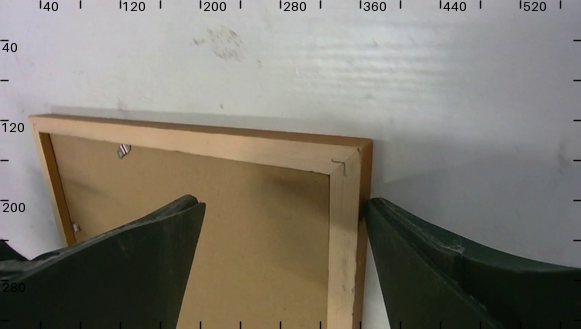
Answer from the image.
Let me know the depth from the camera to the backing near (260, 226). Estimated at 191 mm.
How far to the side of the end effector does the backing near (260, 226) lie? For the backing near (260, 226): 15 mm left.
